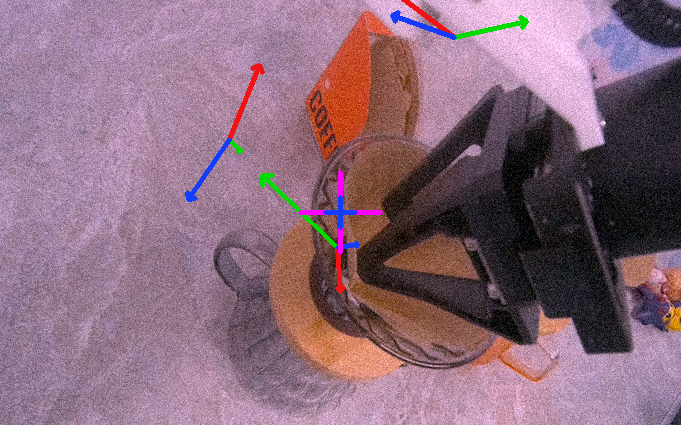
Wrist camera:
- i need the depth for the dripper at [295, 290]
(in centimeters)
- around 21.8 cm
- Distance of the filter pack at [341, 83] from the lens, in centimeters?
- around 37.6 cm
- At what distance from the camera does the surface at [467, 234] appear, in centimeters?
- around 13.2 cm
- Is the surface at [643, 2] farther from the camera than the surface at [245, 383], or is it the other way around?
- the surface at [245, 383]
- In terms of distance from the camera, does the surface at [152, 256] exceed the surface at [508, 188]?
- yes
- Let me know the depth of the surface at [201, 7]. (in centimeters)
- around 44.4 cm
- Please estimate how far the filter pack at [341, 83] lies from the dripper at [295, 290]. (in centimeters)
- around 22.1 cm
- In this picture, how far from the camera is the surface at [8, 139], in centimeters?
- around 30.4 cm
